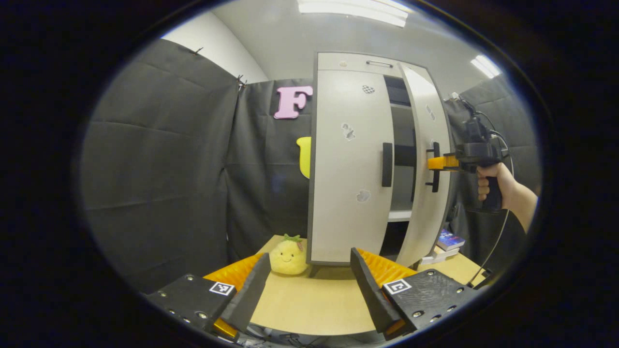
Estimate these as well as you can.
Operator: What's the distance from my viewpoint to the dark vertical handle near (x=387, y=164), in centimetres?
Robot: about 40.1 centimetres
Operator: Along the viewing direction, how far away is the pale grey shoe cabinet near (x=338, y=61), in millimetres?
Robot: about 440 millimetres
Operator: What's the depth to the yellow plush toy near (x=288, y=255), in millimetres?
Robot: about 552 millimetres
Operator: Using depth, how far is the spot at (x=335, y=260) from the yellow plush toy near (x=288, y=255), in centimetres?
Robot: about 19.1 centimetres
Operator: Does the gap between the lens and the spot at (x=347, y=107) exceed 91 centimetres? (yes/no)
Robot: no
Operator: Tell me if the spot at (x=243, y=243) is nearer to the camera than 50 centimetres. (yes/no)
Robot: no
